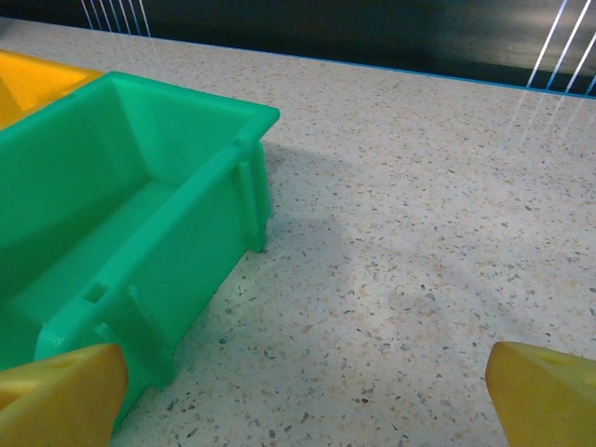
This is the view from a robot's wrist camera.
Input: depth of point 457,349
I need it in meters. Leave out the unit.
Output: 0.179
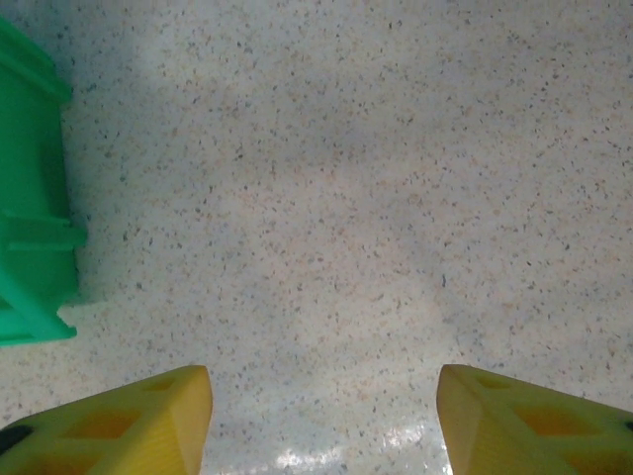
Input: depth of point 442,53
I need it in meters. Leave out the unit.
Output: 0.254
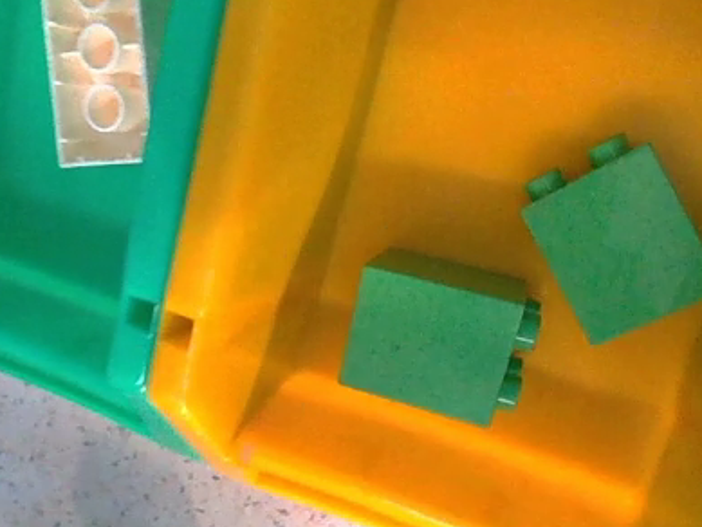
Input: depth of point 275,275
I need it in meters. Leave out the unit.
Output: 0.168
